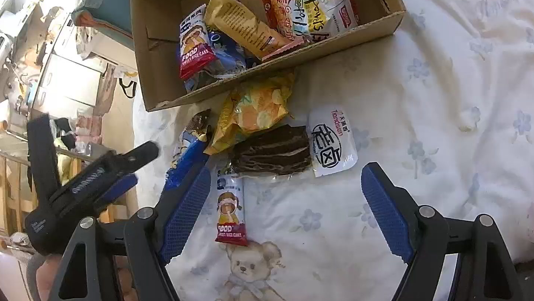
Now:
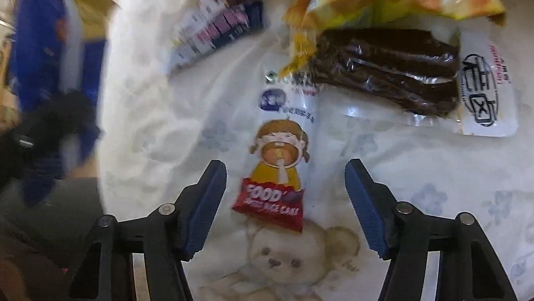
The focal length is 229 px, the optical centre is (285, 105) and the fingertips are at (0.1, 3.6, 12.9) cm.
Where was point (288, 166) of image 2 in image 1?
[231, 213]
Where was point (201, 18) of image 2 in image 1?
[182, 147]
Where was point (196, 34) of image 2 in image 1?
[182, 156]
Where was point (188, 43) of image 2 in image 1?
[179, 163]
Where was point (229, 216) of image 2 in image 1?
[218, 246]
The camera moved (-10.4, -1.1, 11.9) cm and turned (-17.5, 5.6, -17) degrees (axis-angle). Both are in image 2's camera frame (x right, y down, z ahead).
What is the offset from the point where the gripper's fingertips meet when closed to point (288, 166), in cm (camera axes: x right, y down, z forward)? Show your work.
In image 1: (231, 213)
Lens distortion: too large to triangulate
Estimated depth ≈ 12.0 cm
Right of the camera = (x - centre x) × depth / focal length = (288 - 285) × 12.0 / 229 = 0.2 cm
Down from the camera = (y - centre y) × depth / focal length = (166 - 105) × 12.0 / 229 = 3.2 cm
From the fingertips = (right, down, depth) - fingertips = (0.2, 3.2, 12.0) - (0.1, 3.6, 12.9) = (0.1, -0.4, -0.9) cm
Would closing now pinch that exact spot? yes
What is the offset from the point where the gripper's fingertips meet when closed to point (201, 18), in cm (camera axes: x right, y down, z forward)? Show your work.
In image 1: (182, 147)
Lens distortion: too large to triangulate
Estimated depth ≈ 14.9 cm
Right of the camera ≈ -6.1 cm
Down from the camera ≈ -6.2 cm
From the fingertips = (right, down, depth) - fingertips = (-6.1, -6.2, 14.9) - (0.1, 3.6, 12.9) = (-6.2, -9.8, 2.0) cm
Would closing now pinch that exact spot? no
